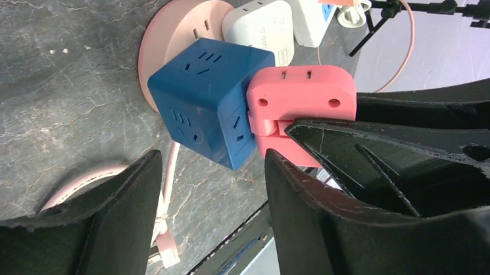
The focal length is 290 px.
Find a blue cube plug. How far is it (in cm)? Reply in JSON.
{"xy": [198, 86], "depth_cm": 16.2}
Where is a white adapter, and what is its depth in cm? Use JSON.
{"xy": [258, 22], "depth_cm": 21.5}
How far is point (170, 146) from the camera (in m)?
0.261
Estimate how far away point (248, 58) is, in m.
0.171
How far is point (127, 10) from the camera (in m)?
0.186
